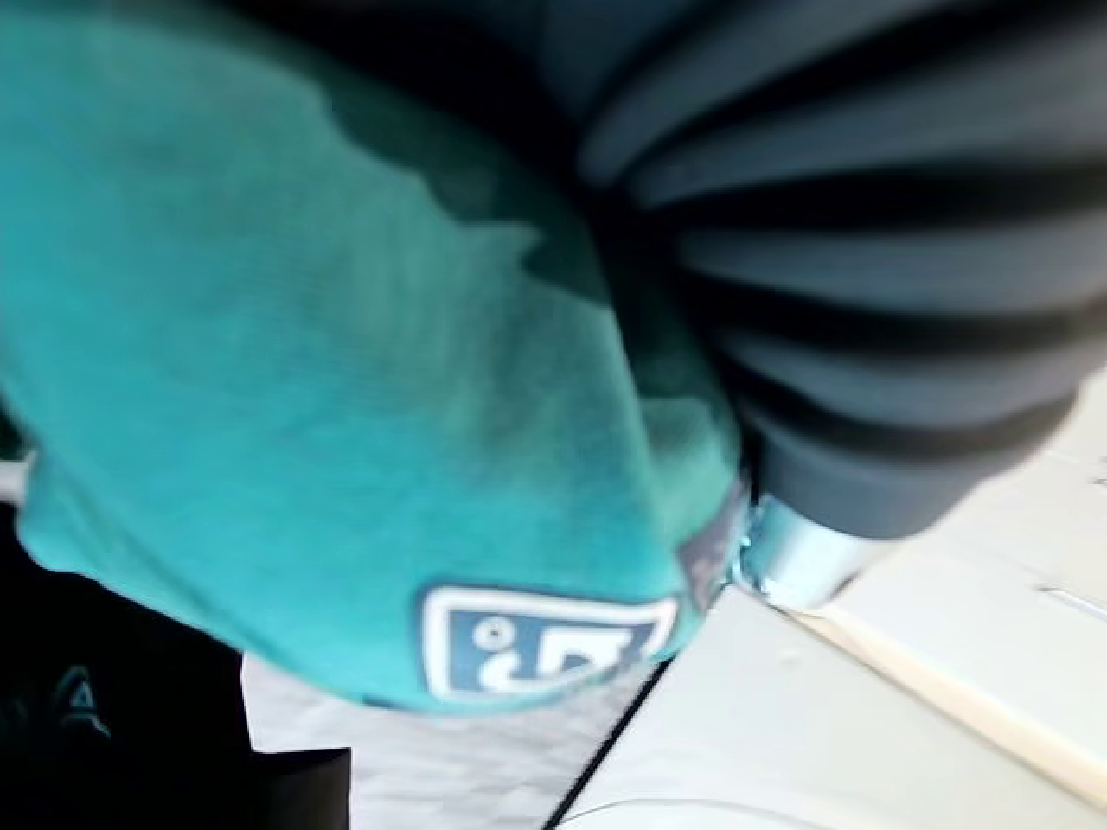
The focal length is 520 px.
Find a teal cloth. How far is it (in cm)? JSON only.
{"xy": [313, 346], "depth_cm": 5.7}
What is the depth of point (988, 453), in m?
0.071
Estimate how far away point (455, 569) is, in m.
0.067
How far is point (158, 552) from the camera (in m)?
0.069
